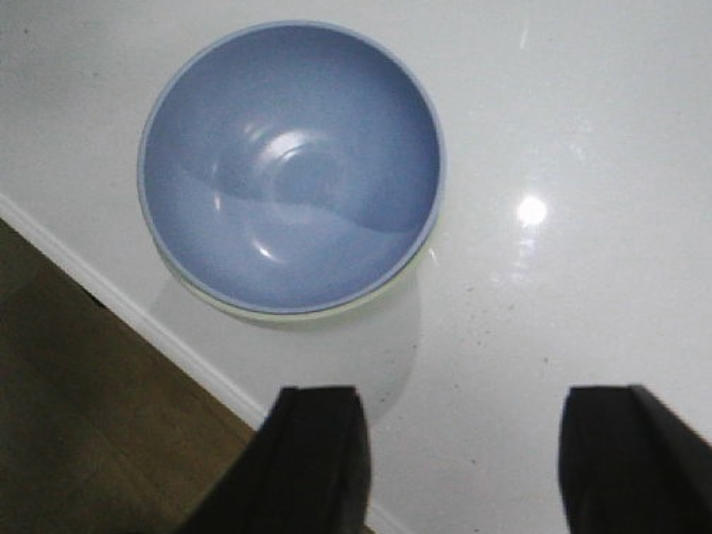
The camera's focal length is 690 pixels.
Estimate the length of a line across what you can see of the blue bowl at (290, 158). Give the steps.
Physical size ≈ 13.4 cm
Opposite edges: (139, 169), (442, 169)
Size in the image = 442 − 139 = 303 px
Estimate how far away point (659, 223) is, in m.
0.390
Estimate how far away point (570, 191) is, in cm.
39.8
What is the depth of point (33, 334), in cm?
111.4
